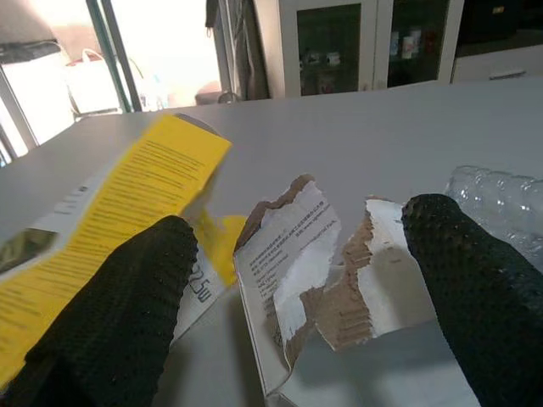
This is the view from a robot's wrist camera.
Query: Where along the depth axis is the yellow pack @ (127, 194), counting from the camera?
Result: Around 0.133 m.
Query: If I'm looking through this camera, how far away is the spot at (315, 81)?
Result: Around 1.203 m.
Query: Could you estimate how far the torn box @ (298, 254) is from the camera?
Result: Around 0.122 m.
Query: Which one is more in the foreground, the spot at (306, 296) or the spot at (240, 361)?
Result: The spot at (306, 296).
